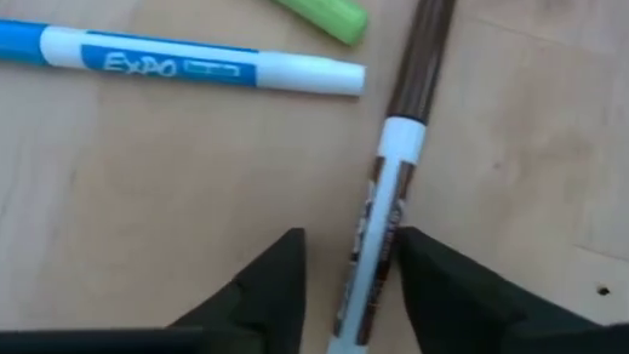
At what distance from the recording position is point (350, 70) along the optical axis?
0.095 meters

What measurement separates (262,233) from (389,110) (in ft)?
0.143

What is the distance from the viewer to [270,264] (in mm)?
82

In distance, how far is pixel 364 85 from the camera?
0.324ft

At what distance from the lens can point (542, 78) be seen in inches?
3.79

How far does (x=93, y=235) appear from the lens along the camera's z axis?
0.315 ft

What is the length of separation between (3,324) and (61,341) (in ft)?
0.269

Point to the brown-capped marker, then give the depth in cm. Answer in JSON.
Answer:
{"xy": [388, 188], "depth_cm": 9.5}

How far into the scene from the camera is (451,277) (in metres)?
0.075

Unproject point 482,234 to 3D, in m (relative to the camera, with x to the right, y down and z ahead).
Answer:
(0.041, 0.014, 0.096)

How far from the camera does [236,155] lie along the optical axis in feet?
0.316

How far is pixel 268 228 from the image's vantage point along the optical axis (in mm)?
96

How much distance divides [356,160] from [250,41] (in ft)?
0.132

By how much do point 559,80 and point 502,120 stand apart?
0.057 ft

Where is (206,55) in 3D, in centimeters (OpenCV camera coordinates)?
(-2.6, -2.9, 9.3)
